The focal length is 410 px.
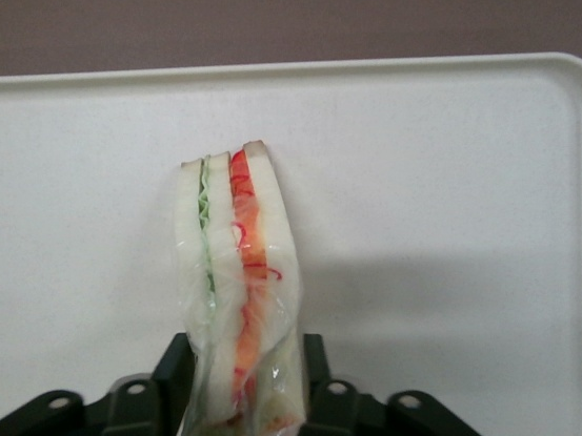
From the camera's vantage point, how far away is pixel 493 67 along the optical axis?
223 mm

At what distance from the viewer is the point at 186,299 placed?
0.15 meters

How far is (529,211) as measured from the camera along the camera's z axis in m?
0.23

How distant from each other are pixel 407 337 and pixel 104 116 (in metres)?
0.20

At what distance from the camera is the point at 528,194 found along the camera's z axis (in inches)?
8.91

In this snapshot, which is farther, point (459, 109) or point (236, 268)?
point (459, 109)

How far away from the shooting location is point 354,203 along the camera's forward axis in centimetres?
22.2

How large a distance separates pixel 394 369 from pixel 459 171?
0.376ft

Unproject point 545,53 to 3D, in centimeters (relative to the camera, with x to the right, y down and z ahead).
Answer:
(13.5, -8.8, 22.0)

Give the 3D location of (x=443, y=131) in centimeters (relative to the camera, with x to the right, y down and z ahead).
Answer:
(8.3, -4.7, 22.3)

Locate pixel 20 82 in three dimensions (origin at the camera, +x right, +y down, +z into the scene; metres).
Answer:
(-0.143, -0.072, 0.211)

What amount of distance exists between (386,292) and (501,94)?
12.5 centimetres

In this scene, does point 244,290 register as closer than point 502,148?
Yes

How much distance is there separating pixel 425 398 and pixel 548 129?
0.18m

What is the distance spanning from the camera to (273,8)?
0.22 m

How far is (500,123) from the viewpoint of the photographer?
0.22 meters

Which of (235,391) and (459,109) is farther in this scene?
(459,109)

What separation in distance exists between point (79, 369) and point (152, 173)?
0.379ft

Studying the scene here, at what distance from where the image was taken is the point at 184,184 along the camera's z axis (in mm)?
180

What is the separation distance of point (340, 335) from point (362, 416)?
0.12m

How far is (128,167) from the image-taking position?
0.22m
